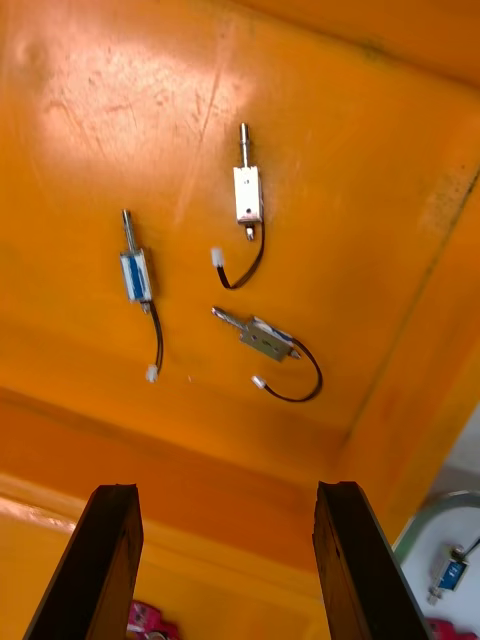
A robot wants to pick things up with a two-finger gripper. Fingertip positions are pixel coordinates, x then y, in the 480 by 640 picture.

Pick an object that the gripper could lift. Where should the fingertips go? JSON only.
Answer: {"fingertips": [[109, 256], [167, 251]]}

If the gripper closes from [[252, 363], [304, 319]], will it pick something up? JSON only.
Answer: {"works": true}

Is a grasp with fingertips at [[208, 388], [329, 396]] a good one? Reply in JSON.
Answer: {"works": false, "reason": "slips"}

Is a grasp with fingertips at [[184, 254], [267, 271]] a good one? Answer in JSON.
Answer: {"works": true}

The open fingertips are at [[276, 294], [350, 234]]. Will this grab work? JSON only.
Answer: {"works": false, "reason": "misses"}

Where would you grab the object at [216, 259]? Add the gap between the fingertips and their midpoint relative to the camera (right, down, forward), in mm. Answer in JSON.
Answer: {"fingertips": [[200, 264], [248, 260]], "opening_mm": 28, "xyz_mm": [-3, -27, 226]}

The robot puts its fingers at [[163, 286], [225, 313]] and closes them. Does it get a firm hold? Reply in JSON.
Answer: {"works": false, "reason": "misses"}

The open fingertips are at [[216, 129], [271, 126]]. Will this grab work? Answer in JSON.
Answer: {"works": true}

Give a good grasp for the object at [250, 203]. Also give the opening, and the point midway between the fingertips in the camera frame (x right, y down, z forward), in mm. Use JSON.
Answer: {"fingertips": [[205, 191], [288, 215]], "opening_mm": 50, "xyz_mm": [10, -61, 226]}

